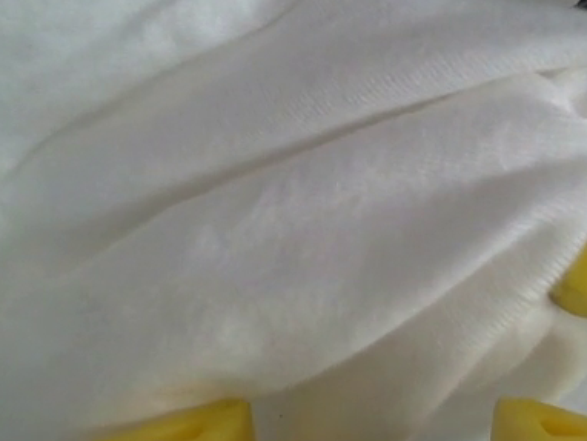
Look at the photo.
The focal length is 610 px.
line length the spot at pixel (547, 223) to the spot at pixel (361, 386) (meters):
0.04
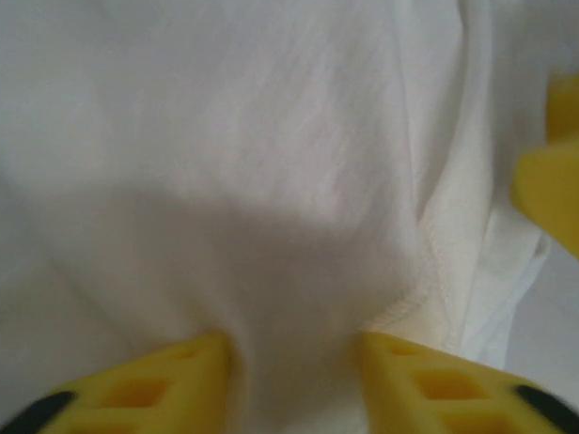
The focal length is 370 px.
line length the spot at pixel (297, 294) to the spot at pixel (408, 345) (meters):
0.03
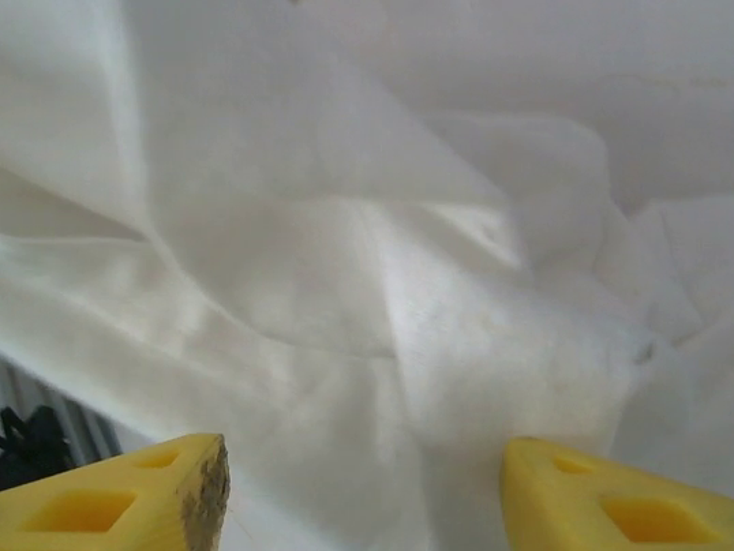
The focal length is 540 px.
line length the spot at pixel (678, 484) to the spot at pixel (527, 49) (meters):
0.36
